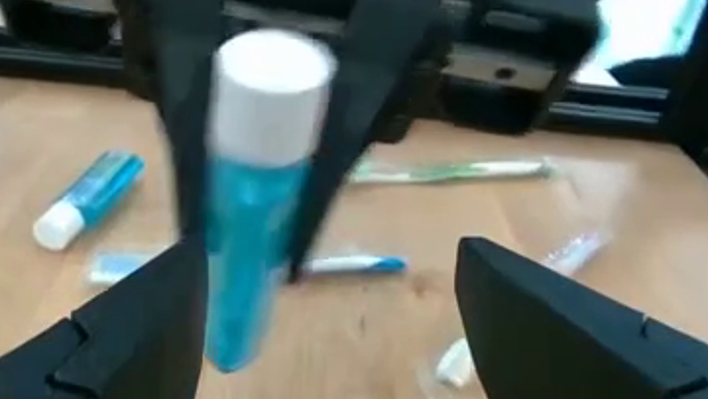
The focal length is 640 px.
How far back from the lens is the spot at pixel x=213, y=36?
Options: 25 inches | 3 inches | 6 inches | 13 inches

6 inches

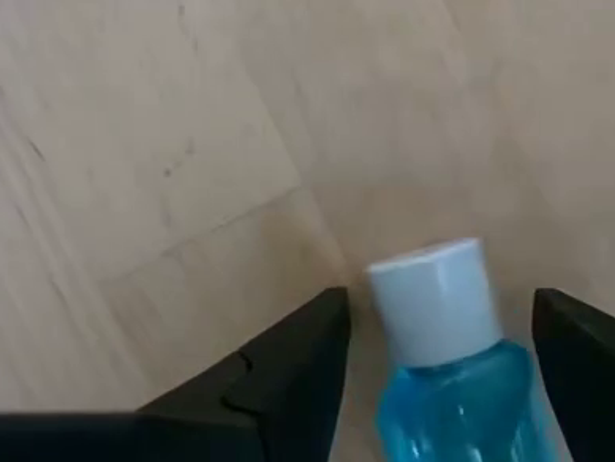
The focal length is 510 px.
How far back from the lens is the spot at pixel x=361, y=157?
Options: 15 inches | 4 inches | 2 inches | 8 inches

4 inches

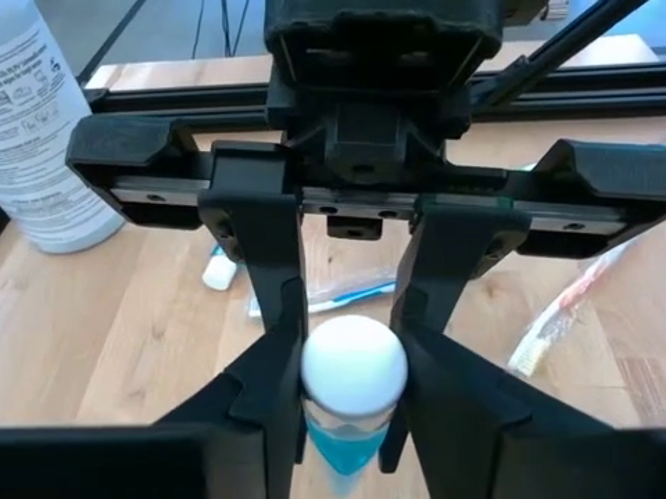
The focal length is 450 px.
How far back from the lens is the spot at pixel x=147, y=96?
Options: 21 inches | 10 inches

21 inches

